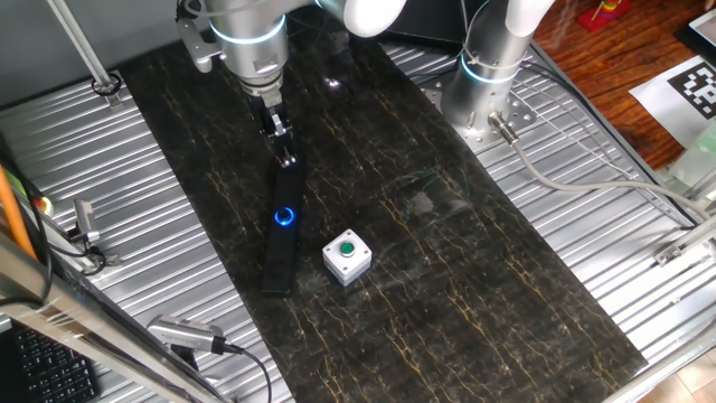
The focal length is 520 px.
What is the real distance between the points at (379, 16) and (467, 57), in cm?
48.0
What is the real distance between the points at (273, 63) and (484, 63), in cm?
49.2
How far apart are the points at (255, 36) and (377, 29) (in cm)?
16.1
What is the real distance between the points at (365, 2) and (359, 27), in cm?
3.5
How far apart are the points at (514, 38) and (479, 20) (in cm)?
7.7
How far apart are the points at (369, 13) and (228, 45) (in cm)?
20.4
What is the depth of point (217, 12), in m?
0.648
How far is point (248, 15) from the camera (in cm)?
64.7
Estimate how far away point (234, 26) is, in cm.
66.1
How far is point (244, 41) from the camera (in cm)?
68.6
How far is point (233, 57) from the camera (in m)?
0.717
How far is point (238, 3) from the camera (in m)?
0.630
